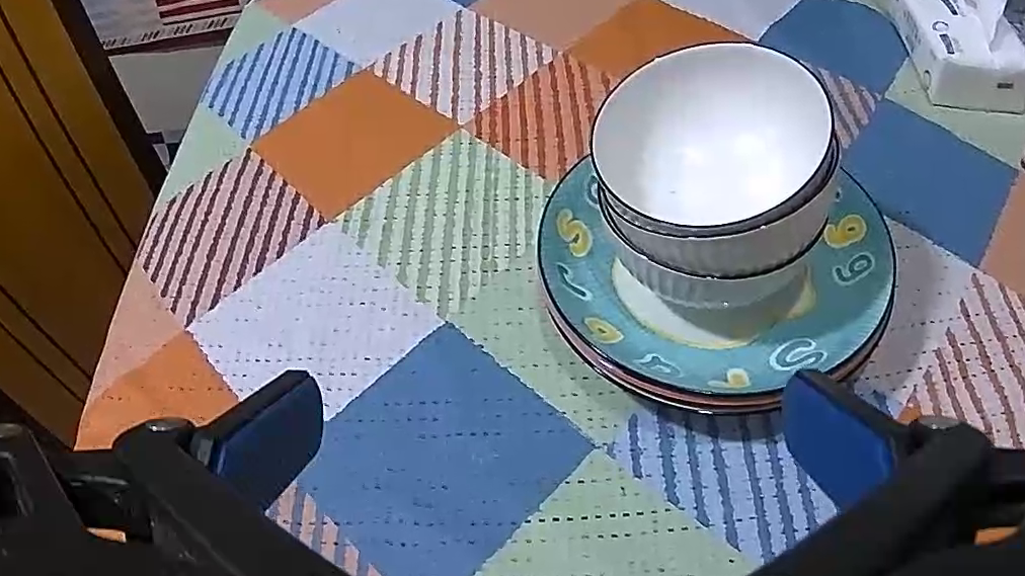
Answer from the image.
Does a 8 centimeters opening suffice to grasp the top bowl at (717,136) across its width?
No

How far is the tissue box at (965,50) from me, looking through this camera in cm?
52.4 centimeters

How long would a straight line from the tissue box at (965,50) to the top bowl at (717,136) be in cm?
30.9 centimeters

